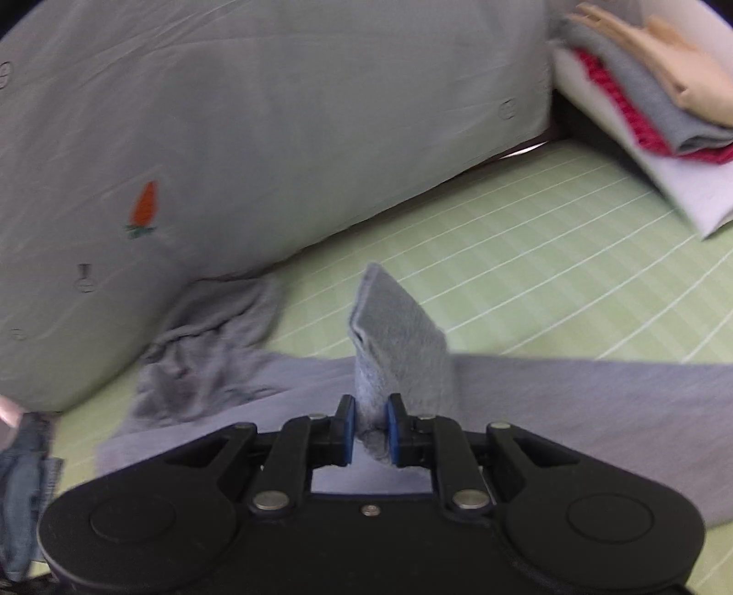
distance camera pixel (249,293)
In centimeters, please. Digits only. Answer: 43.9
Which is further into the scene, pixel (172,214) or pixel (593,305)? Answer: pixel (172,214)
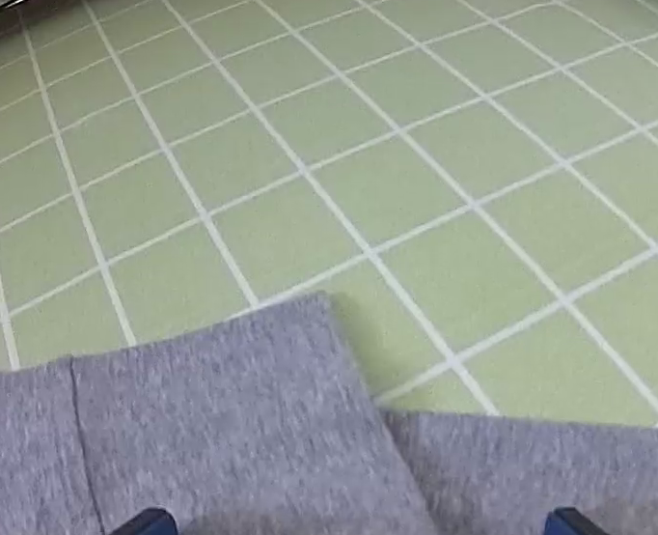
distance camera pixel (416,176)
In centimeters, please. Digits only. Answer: 25.4
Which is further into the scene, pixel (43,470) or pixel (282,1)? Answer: pixel (282,1)
